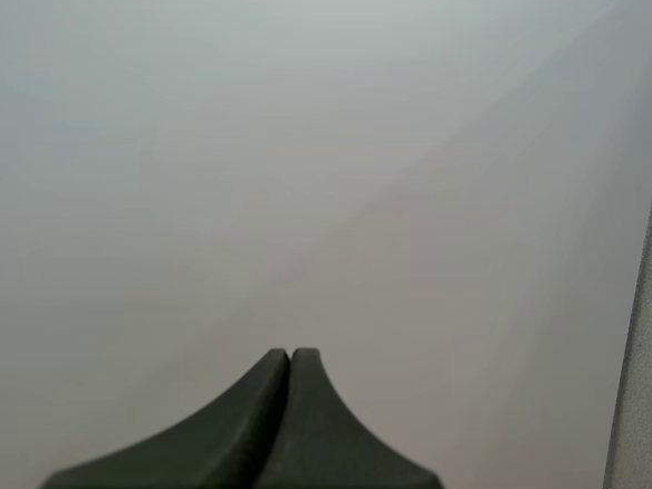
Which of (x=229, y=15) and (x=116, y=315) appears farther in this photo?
(x=116, y=315)

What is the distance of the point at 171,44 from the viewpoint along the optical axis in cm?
34.0

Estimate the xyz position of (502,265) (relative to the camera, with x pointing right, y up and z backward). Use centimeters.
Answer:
(17.4, -2.0, -41.8)

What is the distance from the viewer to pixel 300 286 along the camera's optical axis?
1.301ft

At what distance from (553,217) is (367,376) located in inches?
9.45

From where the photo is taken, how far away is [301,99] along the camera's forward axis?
36.1 centimetres

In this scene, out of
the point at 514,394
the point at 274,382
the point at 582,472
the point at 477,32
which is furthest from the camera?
the point at 582,472

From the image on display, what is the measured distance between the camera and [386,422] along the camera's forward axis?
444 millimetres

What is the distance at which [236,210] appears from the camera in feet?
1.225

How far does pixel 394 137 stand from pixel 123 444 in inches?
14.97

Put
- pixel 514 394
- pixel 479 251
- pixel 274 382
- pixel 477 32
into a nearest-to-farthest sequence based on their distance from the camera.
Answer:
pixel 274 382, pixel 477 32, pixel 479 251, pixel 514 394

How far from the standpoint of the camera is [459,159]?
15.31 inches

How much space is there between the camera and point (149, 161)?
35.6 cm

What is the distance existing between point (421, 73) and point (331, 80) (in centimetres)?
7.9

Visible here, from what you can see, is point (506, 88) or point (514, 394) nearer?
point (506, 88)

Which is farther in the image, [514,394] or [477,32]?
[514,394]

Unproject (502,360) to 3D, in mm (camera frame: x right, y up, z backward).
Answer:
(185, -121, -442)

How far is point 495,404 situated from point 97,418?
0.396 metres

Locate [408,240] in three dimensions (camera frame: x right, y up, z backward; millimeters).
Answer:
(76, 4, -399)

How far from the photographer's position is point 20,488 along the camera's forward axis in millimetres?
407

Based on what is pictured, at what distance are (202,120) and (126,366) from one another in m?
0.229

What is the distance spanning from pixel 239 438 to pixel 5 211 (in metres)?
0.377

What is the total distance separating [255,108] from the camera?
35.7cm
